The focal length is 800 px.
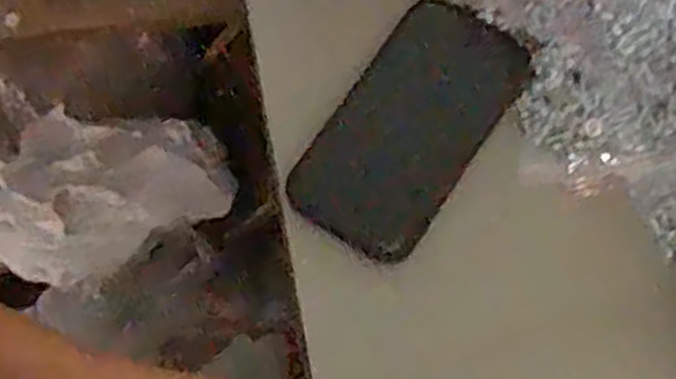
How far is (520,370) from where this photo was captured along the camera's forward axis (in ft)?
1.420

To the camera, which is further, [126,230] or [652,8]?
[126,230]

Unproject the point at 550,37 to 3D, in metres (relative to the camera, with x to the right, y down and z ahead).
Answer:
(0.126, -0.090, 0.473)

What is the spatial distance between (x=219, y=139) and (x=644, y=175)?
478 mm

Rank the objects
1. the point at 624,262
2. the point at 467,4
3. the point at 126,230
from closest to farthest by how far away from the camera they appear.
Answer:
the point at 624,262 < the point at 467,4 < the point at 126,230

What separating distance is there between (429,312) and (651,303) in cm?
12.3

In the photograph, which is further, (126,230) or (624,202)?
(126,230)

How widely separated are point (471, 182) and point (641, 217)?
0.098m

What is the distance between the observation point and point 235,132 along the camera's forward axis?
82.6cm

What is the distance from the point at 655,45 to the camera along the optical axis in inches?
17.58

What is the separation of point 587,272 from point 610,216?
0.035 meters

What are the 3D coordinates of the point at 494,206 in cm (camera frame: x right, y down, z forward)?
(9.1, 1.0, 46.2)

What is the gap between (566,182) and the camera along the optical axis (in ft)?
1.498

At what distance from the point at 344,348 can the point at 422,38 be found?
19.0 centimetres

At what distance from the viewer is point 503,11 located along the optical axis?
483 mm

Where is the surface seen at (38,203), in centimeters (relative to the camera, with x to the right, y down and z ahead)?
(-28.5, 1.4, 77.8)

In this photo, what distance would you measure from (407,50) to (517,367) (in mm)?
196

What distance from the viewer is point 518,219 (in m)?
0.458

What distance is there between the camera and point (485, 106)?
0.472 meters

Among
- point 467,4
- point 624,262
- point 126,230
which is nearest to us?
point 624,262

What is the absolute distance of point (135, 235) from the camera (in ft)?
2.675

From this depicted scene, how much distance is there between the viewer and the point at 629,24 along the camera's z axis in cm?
45.0

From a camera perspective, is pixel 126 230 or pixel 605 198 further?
pixel 126 230
